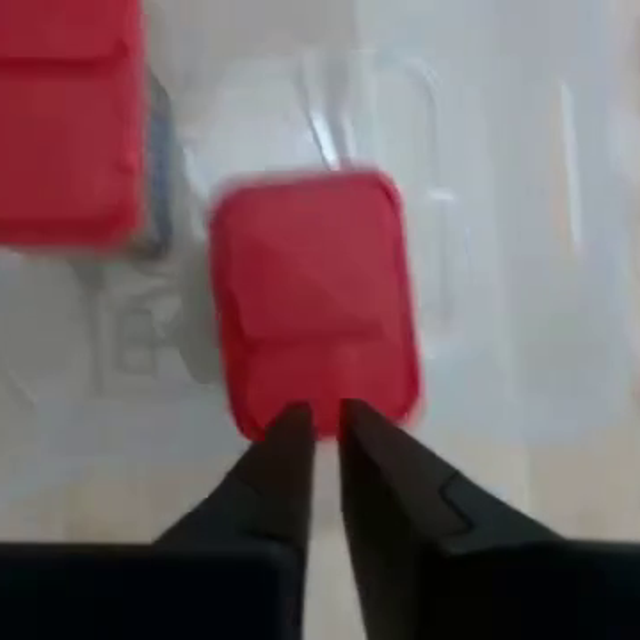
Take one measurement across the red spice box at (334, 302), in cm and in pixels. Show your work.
Actual size ≈ 4.6 cm
Opposite edges: (216, 316), (411, 293)
Size in pixels = √((411 − 216)² + (316 − 293)²) = 196 px
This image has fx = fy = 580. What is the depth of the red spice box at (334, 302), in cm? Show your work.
Depth = focal length × actual size / size in pixels = 580 × 4.6 / 196 = 13.6 cm
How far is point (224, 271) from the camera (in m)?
0.134
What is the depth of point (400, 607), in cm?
7.0
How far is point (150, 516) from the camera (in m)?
0.225
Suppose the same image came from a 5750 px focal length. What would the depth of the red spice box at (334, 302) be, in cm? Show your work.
Depth = focal length × actual size / size in pixels = 5750 × 4.6 / 196 = 134.9 cm
